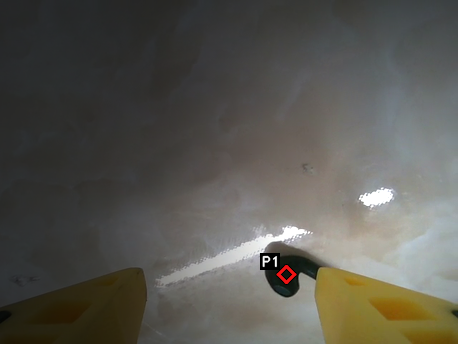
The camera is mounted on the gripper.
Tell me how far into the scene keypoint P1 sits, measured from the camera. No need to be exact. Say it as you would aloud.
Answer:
five inches
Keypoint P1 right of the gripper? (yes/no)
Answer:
yes
